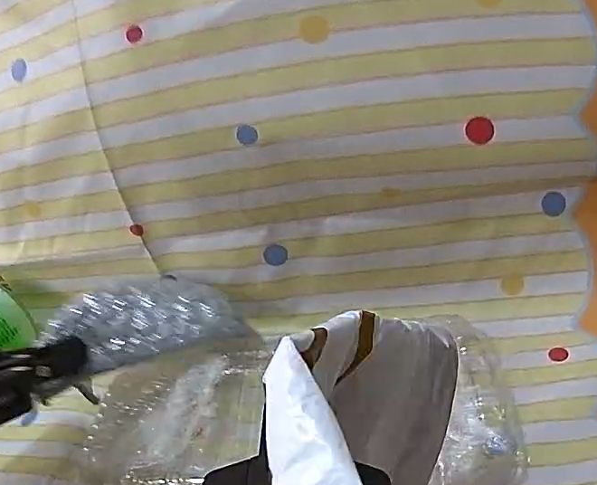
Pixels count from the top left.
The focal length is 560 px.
The white paper bag at pixel column 318, row 464 is how far from the camera?
That's 8.8 cm.

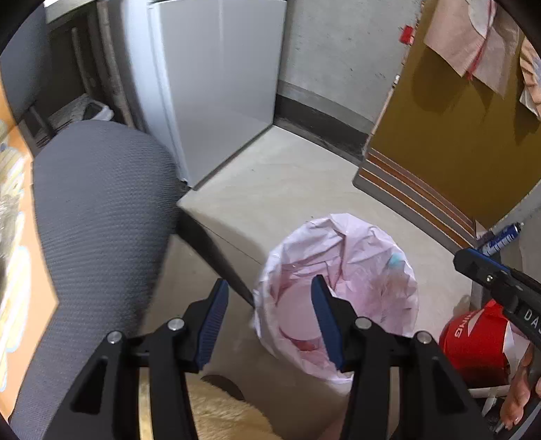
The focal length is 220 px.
The chair at pixel column 95, row 223 is how far from the camera?
That's 10.4 cm.

